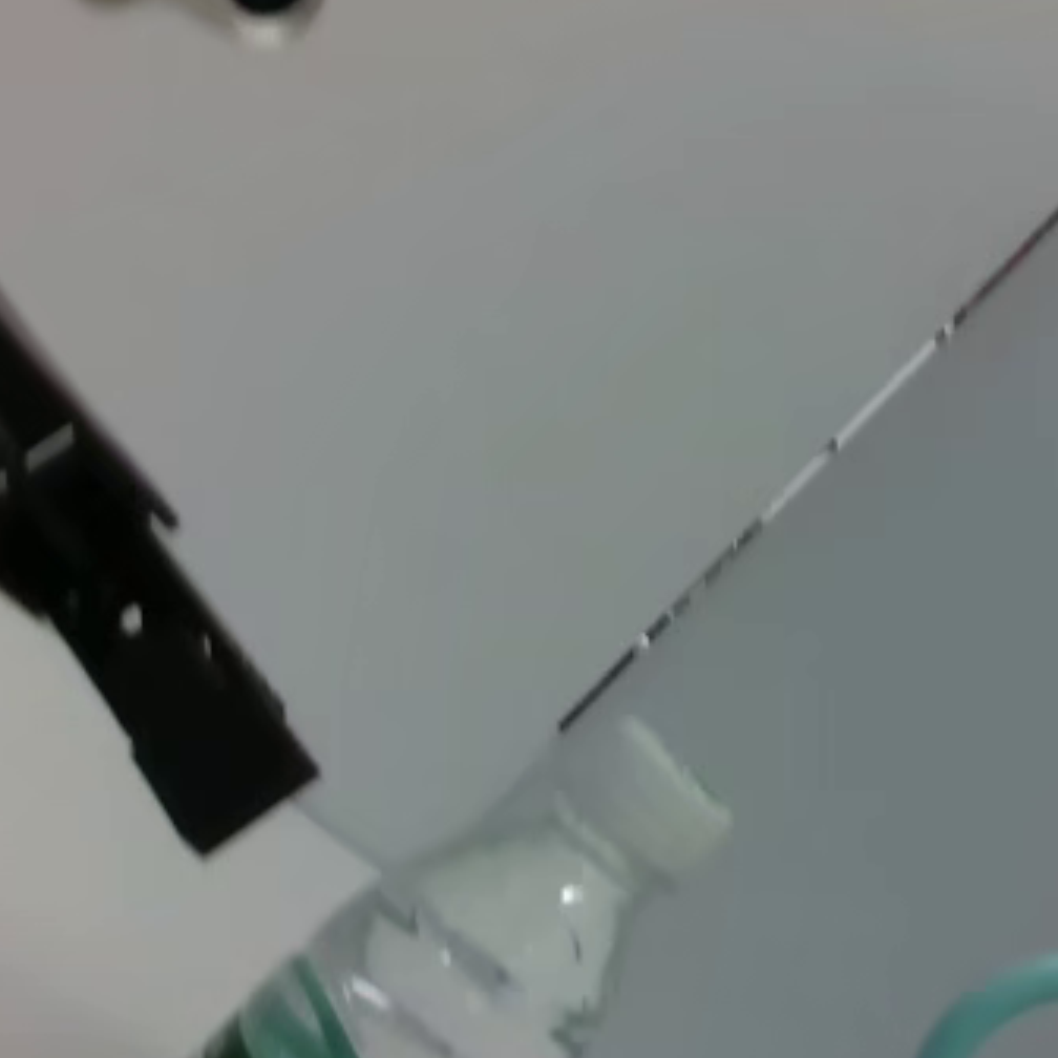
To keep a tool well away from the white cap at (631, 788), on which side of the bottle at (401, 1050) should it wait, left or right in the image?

left

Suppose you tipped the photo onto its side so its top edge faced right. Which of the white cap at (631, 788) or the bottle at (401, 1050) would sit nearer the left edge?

the bottle

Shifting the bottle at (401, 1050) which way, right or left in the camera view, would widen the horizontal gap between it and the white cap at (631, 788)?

left

